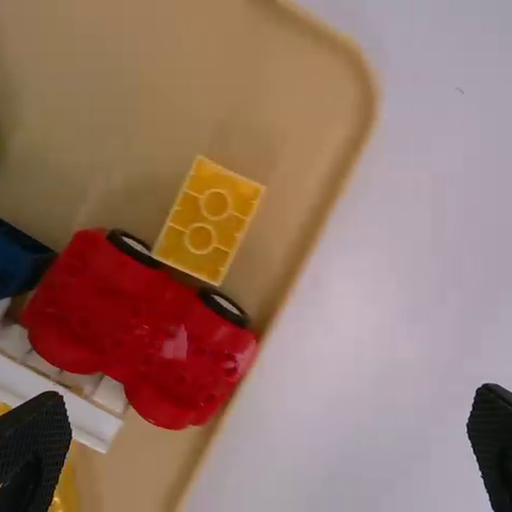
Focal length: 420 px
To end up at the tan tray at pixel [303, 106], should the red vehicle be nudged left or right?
right

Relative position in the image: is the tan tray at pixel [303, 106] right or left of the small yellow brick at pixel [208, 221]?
right

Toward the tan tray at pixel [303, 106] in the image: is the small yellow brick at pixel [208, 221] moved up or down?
up

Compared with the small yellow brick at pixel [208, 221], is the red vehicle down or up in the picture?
down

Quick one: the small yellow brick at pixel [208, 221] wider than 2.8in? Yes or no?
No.

